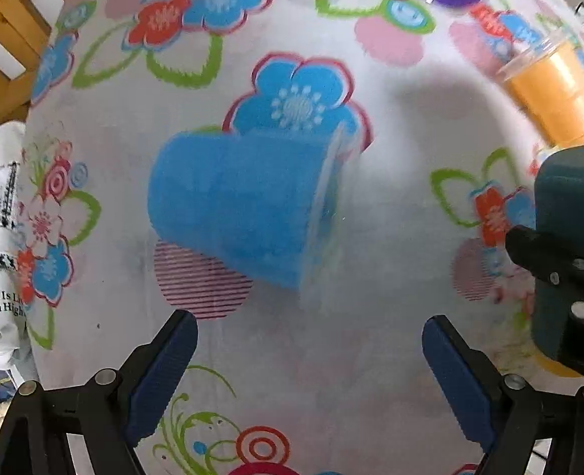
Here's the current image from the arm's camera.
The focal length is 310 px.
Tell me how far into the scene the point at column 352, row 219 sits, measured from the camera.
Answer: 16.5 centimetres
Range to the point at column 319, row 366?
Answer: 15.2 centimetres
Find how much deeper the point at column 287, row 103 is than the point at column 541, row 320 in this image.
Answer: 6.1 centimetres
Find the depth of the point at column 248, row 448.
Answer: 14.4 centimetres
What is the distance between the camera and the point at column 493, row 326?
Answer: 15.6 centimetres
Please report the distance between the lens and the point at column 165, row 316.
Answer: 15.5 centimetres
